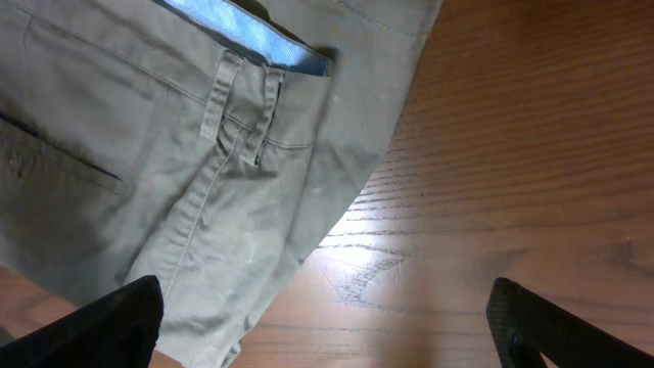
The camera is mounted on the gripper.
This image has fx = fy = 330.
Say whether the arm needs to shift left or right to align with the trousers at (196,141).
Left.

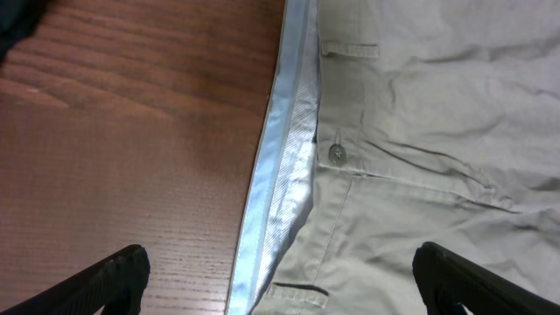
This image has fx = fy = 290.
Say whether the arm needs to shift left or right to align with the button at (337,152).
Right.

